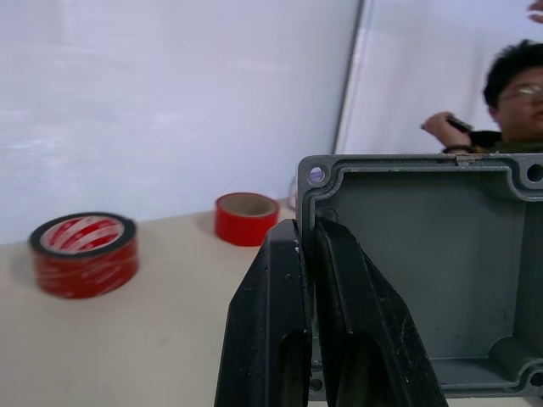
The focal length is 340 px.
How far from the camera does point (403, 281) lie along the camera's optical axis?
10.5 centimetres

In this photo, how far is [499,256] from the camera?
0.106 meters

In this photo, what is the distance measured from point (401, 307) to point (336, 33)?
0.856 m

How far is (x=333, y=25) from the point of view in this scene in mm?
779

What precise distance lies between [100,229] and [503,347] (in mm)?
394

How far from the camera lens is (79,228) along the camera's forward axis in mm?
384

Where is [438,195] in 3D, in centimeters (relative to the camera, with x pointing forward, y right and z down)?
(10.2, 5.2, -0.3)

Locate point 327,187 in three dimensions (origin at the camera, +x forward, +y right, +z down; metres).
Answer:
(0.091, 0.016, -0.004)

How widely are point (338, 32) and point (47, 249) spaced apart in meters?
0.759

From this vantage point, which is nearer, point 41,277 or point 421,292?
point 421,292

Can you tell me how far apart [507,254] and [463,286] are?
18 millimetres

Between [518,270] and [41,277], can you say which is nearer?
[518,270]

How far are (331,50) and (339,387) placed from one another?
85.3 centimetres

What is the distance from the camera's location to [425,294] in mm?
106

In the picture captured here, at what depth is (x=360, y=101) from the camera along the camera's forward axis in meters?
0.920

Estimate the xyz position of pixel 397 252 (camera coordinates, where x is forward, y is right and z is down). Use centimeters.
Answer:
(10.4, 3.9, 1.5)

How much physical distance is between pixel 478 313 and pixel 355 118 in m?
0.886

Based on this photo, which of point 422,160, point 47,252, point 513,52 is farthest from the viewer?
point 513,52

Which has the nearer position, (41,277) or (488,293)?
(488,293)

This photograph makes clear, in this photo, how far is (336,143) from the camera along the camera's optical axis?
36.68 inches

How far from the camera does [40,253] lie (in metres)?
0.327

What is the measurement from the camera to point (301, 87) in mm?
784

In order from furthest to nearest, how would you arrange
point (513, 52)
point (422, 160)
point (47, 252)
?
point (513, 52) → point (47, 252) → point (422, 160)
